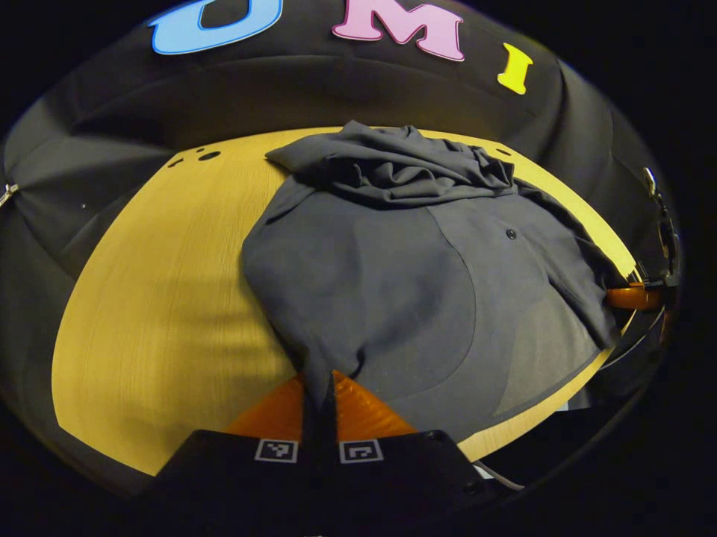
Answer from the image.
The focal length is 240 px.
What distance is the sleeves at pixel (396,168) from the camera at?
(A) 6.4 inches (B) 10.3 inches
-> B
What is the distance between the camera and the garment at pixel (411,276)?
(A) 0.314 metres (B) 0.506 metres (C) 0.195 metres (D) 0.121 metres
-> C
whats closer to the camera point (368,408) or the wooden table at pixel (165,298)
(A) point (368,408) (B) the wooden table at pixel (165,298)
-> A
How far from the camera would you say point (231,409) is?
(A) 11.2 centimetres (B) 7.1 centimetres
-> A
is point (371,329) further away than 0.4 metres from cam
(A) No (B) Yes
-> A
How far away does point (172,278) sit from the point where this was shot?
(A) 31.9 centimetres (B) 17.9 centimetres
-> B
